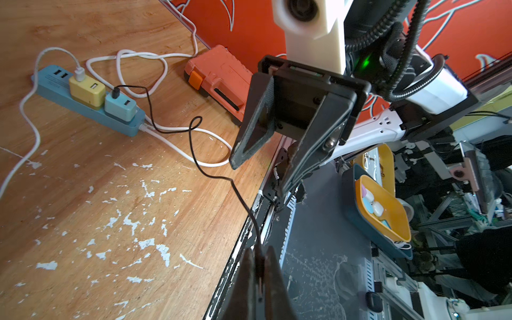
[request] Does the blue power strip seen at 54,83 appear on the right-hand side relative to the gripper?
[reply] no
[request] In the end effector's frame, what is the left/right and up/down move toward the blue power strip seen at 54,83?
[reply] 13.6 in left, 2.0 in up
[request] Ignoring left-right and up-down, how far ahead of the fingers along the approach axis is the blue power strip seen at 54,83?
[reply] 10.2 in
